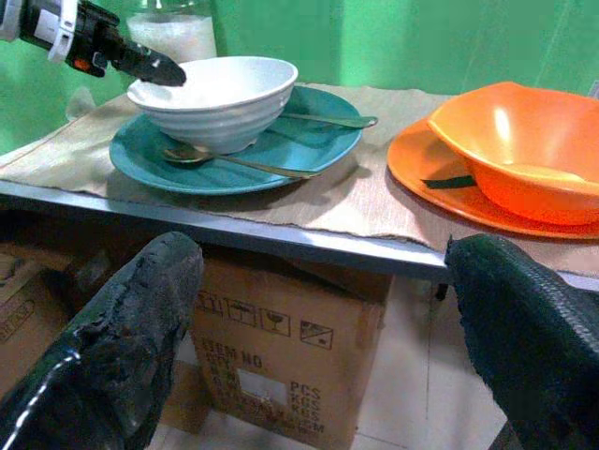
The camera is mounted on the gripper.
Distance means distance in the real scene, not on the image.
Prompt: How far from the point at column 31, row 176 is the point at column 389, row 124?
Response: 37.3 cm

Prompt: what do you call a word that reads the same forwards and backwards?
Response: it's called a palindrome, like "level".

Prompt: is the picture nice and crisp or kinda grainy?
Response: kinda grainy and a bit soft

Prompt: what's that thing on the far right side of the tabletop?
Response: it's an orange bowl sitting on an orange plate.

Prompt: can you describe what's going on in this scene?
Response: a table covered with a beige cloth holds dishes in a couple of colors, with a green wall behind it. there are cardboard boxes on the floor underneath, and dark gripper fingers stick into view from the bottom corners. another dark robotic-looking part reaches in at the upper left.

